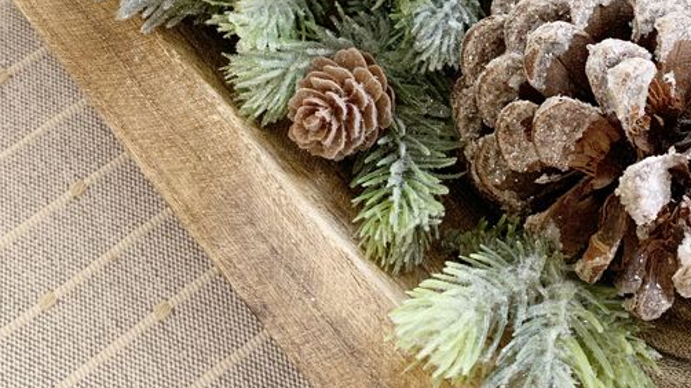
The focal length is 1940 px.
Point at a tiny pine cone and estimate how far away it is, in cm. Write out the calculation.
Pixel: (340, 105)
Opposite edges: (307, 152), (373, 58)
Apparent size = sqrt((373 - 307)^2 + (152 - 58)^2) = 115 px
Real size ≈ 2.6 cm
Depth = focal length * real size / apparent size = 1940 * 2.6 / 115 = 43.9 cm
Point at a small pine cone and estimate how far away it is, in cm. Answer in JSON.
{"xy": [635, 136], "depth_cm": 40.6}
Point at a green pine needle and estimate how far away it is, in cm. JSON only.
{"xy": [541, 380], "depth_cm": 39.2}
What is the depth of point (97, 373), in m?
0.450
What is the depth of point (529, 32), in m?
0.429
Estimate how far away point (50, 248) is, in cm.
47.1
